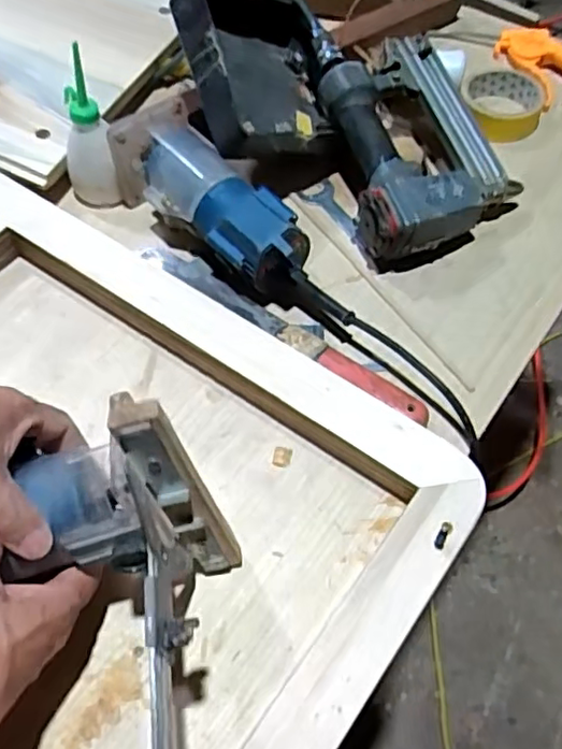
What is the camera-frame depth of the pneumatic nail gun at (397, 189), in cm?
67.1
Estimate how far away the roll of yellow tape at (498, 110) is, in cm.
75.0
